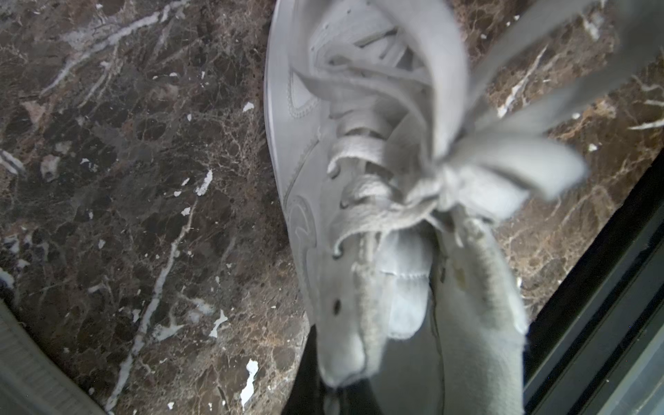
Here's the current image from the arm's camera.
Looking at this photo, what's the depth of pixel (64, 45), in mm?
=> 157 millimetres
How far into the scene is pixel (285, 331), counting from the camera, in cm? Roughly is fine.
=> 17 centimetres
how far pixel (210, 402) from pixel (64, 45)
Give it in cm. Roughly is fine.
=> 25 centimetres
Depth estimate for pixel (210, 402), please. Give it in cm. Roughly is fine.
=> 16 centimetres
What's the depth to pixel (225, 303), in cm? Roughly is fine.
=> 16 centimetres
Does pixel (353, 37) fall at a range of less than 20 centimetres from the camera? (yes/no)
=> Yes
